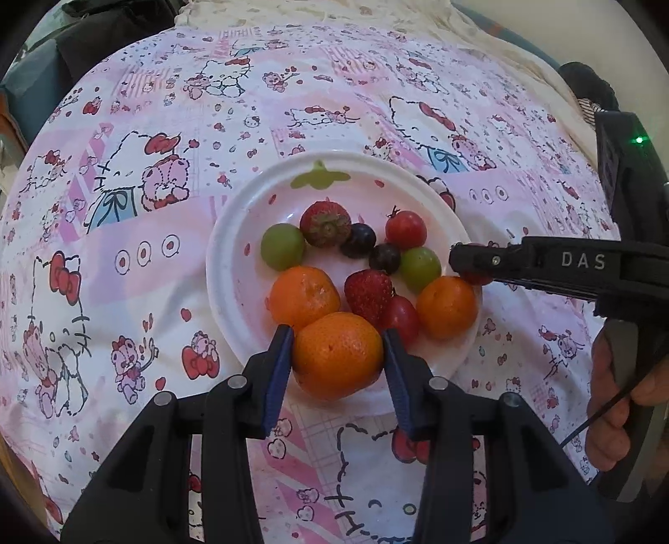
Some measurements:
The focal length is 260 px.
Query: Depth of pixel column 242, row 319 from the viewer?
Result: Roughly 141 mm.
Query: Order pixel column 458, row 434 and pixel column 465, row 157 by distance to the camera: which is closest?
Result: Pixel column 458, row 434 is closest.
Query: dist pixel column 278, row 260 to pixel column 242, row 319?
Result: Roughly 45 mm in a straight line.
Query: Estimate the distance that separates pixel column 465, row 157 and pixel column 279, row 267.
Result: I'd say 237 mm.
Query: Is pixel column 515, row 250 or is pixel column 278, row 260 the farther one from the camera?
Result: Pixel column 278, row 260 is deeper.
